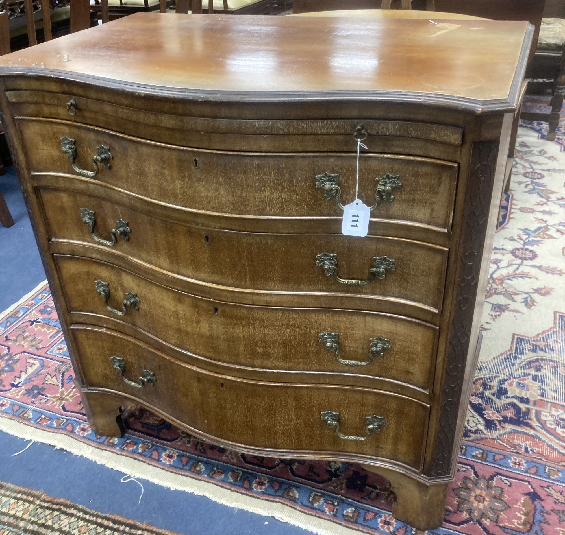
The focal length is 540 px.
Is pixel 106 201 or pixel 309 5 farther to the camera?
pixel 309 5

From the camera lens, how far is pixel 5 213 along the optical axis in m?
2.60

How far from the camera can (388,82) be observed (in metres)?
0.88

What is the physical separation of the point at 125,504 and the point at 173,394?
1.03 feet

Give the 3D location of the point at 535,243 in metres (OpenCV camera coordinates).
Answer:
(1.11, -0.11, 2.39)

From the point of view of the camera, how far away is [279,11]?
4.71 meters

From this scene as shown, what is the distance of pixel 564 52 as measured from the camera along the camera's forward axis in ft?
10.1

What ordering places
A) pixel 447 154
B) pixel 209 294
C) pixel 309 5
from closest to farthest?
pixel 447 154 → pixel 209 294 → pixel 309 5

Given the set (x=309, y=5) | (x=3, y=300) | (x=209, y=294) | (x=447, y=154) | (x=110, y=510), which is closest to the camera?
(x=447, y=154)

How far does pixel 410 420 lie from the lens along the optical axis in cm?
115

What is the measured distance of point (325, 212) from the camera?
972mm

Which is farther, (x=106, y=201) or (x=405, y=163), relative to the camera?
(x=106, y=201)

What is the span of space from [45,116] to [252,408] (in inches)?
30.5

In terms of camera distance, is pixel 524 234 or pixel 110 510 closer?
pixel 110 510

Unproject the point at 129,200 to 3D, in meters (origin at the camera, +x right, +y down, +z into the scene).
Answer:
(-0.31, -0.14, 1.11)

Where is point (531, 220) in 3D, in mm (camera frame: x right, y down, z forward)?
(1172, -220, 2555)

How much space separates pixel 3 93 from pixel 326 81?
68cm

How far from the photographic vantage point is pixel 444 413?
3.60ft

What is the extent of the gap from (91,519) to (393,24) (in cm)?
141

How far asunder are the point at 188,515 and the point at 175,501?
0.06 m

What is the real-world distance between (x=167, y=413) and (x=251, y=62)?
0.88 m

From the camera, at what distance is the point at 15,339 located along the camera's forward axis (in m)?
1.94

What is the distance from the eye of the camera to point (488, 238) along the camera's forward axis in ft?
3.85
